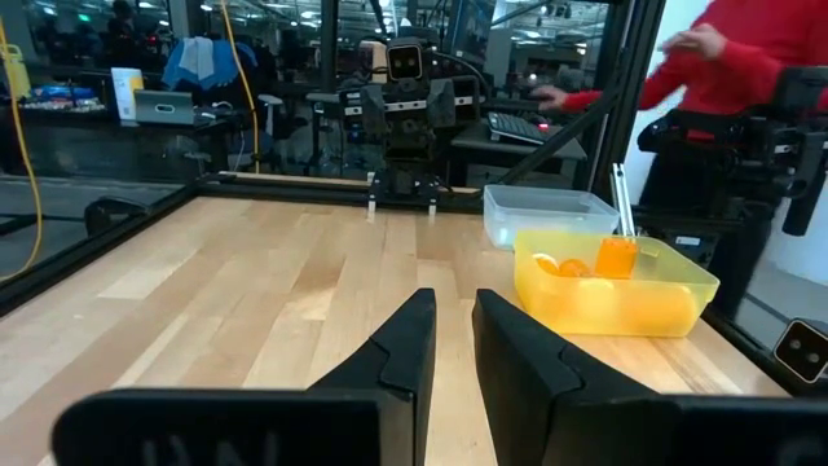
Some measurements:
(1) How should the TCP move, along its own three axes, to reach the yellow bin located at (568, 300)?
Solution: right 13.6 cm, down 14.2 cm, forward 26.6 cm
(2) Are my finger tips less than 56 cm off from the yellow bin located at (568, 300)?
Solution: yes
